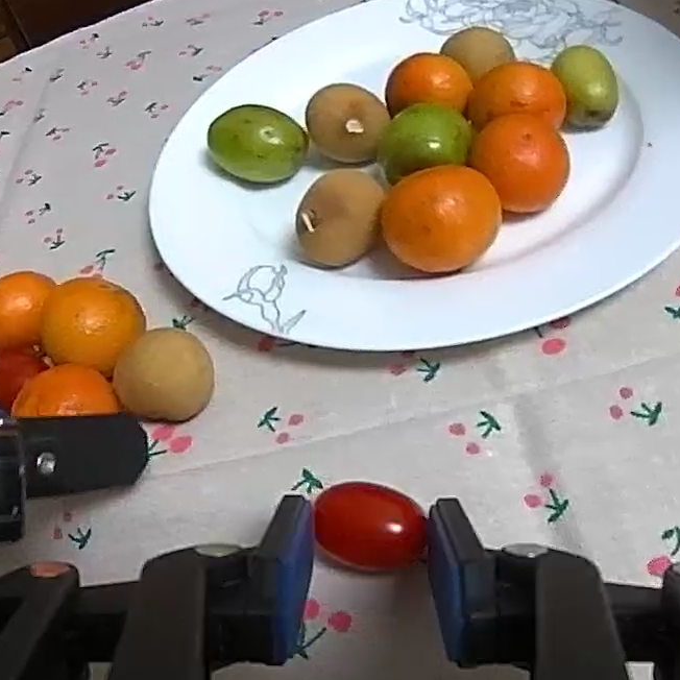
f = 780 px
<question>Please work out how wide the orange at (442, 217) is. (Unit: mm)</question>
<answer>33 mm</answer>
